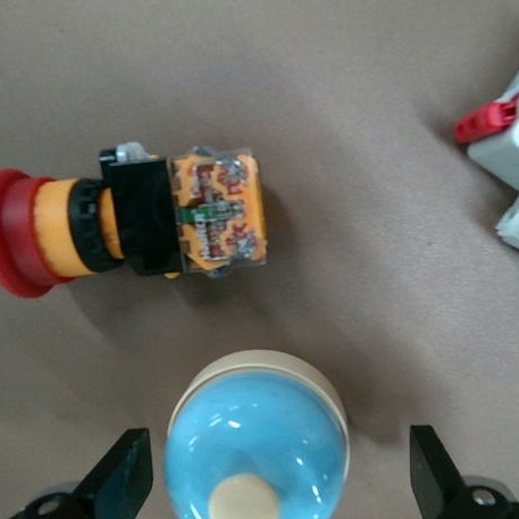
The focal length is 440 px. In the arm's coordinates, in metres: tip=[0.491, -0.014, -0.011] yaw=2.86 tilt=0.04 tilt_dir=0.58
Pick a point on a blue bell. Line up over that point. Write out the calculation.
Blue bell: pixel (256, 453)
Where the gripper would land: (280, 434)
Gap right in the picture: about -0.003 m
Gap up in the picture: about 0.016 m (measured in the arm's xy plane; from this camera angle, the point appears below the landing spot)
Picture right, in the arm's axes = (cos(yaw), sin(yaw)) = (cos(2.86), sin(2.86)) = (-0.961, 0.278)
Picture up, in the arm's axes = (-sin(yaw), cos(yaw)) = (-0.278, -0.961)
Move = gap right * picture right + gap up * picture up = -0.003 * (-0.961, 0.278) + 0.016 * (-0.278, -0.961) = (-0.002, -0.016) m
New position = tip + move = (0.491, -0.014) + (-0.002, -0.016) = (0.489, -0.030) m
Distance to move = sqrt((-0.002)^2 + (-0.016)^2) = 0.016 m
Lined up before the move (within 0.02 m)? 0.016 < 0.02, so yes
